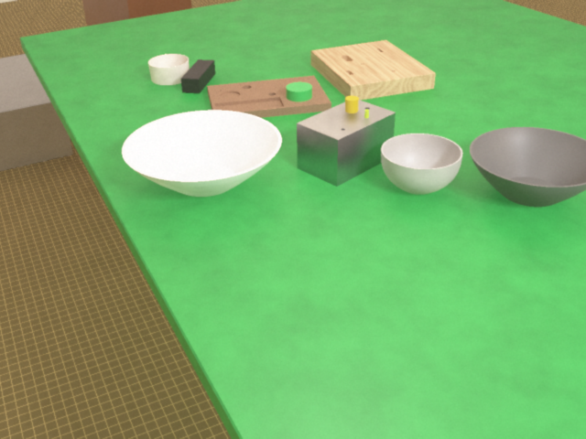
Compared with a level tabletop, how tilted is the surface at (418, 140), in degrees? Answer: 86
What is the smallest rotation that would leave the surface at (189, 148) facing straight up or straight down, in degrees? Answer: 40
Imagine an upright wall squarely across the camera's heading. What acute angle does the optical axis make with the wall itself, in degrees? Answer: 57
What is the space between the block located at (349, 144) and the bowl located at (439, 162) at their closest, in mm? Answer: 26
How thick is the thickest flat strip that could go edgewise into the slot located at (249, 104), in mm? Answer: 43
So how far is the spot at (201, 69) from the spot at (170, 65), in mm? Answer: 106
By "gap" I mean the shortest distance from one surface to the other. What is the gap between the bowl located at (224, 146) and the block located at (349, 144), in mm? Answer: 26
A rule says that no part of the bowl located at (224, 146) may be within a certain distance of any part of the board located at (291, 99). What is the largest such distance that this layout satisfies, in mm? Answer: 105
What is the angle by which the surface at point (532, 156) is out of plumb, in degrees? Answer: 43
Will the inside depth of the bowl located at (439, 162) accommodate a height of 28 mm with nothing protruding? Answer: Yes.
